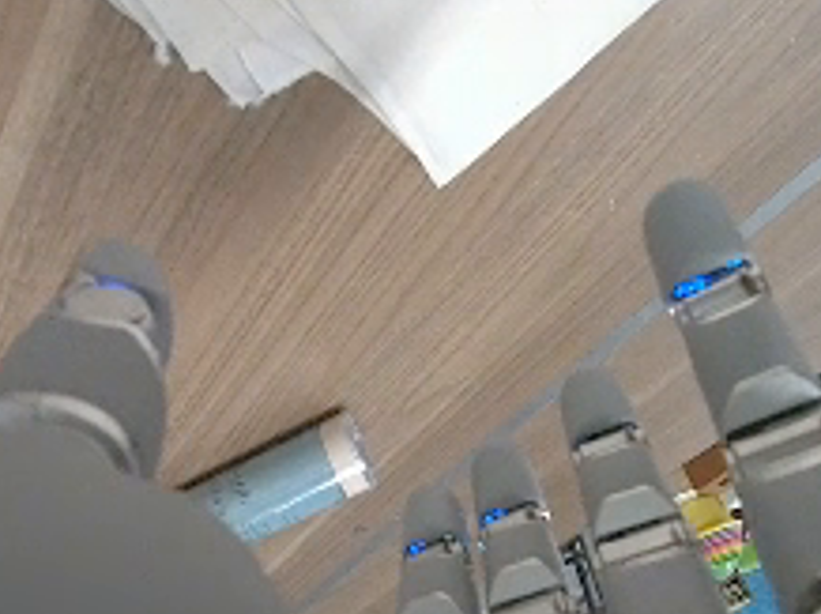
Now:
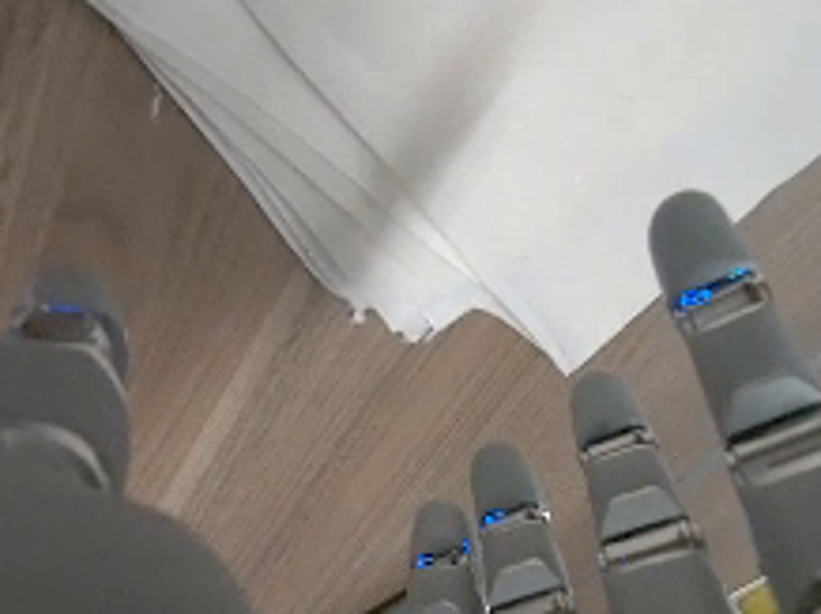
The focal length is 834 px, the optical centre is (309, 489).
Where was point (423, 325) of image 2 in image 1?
[249, 84]
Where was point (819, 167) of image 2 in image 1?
out of view
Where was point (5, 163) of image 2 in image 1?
out of view
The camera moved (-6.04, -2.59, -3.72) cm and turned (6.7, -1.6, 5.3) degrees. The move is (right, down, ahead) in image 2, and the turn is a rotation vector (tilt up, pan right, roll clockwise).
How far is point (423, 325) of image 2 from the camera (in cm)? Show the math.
Same point in image 1: (249, 84)
Lens distortion: small, but non-square pixels can throw off triangulation
Depth by eye ≈ 29.8 cm
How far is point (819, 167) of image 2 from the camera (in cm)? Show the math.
Same point in image 1: out of view, so can't triangulate
Depth by eye ≈ 32.8 cm
